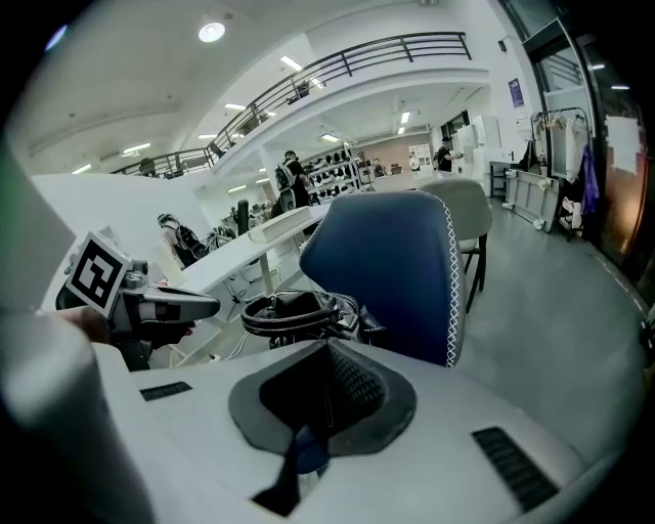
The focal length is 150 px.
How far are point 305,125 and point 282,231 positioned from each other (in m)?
3.882

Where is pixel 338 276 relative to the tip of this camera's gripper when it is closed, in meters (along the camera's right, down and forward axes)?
(0.030, -0.018, 0.283)

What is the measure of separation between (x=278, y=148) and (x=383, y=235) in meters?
4.743

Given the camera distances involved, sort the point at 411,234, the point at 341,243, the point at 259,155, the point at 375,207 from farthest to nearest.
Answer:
the point at 259,155 > the point at 341,243 > the point at 375,207 > the point at 411,234

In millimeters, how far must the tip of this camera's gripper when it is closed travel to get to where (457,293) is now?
173

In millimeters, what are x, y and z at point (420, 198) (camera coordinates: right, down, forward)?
(137, -98, 203)

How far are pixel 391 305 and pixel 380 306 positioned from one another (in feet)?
0.095

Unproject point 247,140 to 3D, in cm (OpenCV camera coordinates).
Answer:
(-206.0, -307.7, 302.3)

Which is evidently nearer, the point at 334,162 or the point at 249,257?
the point at 249,257

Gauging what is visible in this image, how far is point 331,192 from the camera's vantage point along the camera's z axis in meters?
3.664

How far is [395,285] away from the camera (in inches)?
9.99

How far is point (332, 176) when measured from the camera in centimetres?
345.2

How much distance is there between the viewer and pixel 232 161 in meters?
3.461

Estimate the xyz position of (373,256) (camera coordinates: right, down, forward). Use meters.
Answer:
(0.083, -0.012, 0.285)

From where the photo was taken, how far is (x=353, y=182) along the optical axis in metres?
3.376

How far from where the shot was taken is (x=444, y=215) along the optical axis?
0.595 ft

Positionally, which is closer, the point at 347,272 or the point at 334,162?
the point at 347,272

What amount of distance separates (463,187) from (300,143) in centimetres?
469.1

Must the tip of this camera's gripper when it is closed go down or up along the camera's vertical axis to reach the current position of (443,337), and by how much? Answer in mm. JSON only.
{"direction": "down", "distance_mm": 48}

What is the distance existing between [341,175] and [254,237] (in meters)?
3.561

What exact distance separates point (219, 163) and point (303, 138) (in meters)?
2.575

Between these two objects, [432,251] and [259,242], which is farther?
[259,242]

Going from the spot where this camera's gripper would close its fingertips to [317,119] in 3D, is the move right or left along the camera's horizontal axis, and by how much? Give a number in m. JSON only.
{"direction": "left", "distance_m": 0.248}

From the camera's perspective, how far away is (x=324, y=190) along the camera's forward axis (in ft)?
11.939

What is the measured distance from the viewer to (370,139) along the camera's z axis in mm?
4335

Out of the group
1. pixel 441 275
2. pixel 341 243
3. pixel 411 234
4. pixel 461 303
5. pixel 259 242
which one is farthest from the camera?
pixel 259 242

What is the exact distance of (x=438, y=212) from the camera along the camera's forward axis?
0.186m
